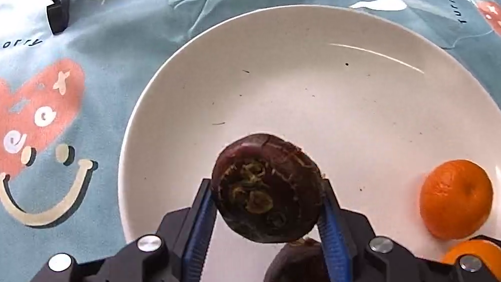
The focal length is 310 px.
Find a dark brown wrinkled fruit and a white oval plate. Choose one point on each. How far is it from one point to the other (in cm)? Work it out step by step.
Dark brown wrinkled fruit: at (265, 184), depth ≈ 9.8 cm
White oval plate: at (376, 103), depth ≈ 21.5 cm
Offset across the image ≈ 8.7 cm
Depth offset = 21.5 − 9.8 = 11.7 cm
Straight-line distance = √(offset across the image² + depth offset²) = √(8.7² + 11.7²) = 14.6 cm
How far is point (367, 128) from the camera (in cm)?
20.1
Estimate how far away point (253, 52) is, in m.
0.218
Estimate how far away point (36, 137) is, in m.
0.170
